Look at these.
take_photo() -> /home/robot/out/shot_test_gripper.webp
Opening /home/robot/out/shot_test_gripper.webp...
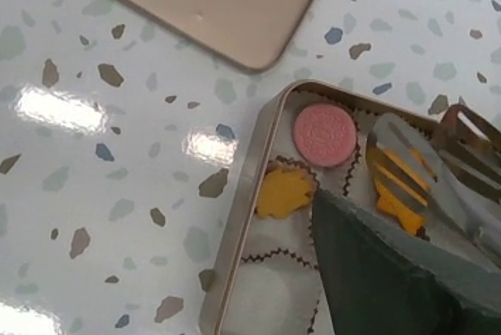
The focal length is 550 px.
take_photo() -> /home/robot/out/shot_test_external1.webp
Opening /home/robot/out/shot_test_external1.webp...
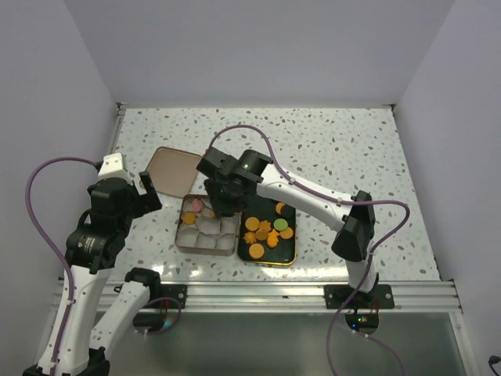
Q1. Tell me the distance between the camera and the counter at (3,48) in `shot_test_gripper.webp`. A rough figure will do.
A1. 390 mm

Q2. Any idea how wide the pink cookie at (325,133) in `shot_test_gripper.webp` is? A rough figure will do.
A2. 42 mm

